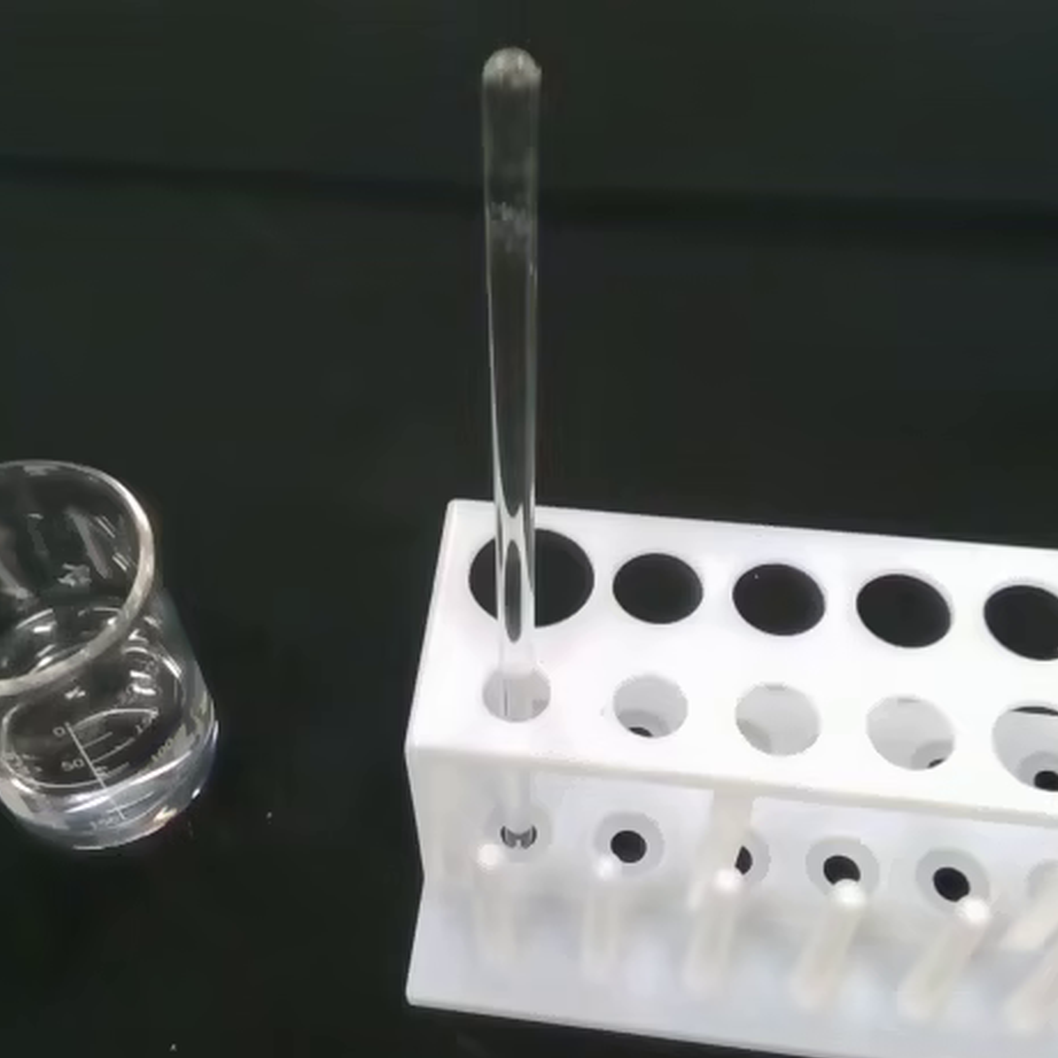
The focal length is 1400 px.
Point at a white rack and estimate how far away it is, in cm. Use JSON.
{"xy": [802, 783], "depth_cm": 30.2}
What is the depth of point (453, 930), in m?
0.37
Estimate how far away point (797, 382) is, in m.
0.49
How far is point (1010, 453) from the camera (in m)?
0.47
